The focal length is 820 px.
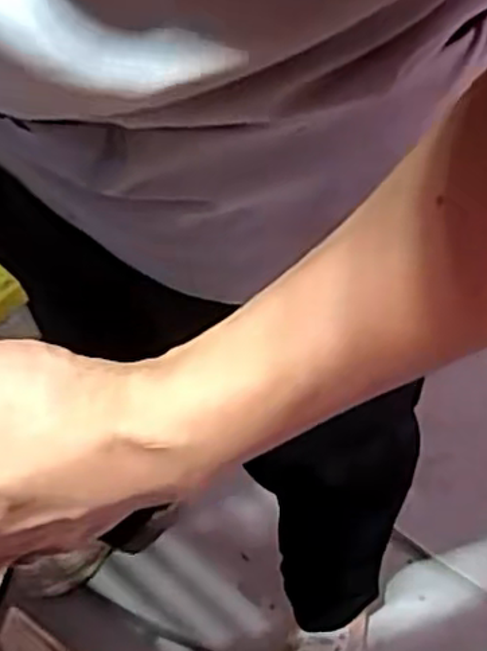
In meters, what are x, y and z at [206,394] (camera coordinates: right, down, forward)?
(-0.011, 0.022, 0.260)

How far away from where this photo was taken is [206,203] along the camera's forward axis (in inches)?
14.95

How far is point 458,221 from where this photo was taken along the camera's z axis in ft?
0.77

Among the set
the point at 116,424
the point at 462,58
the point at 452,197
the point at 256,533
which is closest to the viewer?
the point at 452,197

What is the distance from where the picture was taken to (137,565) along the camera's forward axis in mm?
1213

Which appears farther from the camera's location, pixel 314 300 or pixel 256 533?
pixel 256 533

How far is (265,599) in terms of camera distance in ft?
3.80

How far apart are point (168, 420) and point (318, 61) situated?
0.472 ft

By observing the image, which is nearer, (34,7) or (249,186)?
(34,7)

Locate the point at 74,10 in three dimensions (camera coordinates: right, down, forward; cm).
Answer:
(-5.0, -9.5, 28.1)

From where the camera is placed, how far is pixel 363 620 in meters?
1.11

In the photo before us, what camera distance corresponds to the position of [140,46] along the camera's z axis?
11.12 inches

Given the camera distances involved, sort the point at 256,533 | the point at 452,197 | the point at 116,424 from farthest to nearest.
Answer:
the point at 256,533 → the point at 116,424 → the point at 452,197

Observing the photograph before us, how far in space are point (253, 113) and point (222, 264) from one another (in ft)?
0.32

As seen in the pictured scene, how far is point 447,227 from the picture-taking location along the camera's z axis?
0.24 meters

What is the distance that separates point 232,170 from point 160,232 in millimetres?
49

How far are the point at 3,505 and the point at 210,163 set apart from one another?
0.560 feet

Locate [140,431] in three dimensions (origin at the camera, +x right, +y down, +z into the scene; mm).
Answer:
(-32, 34, 261)

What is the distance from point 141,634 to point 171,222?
916 millimetres

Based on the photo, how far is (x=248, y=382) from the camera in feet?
0.83

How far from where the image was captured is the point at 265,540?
1211 mm
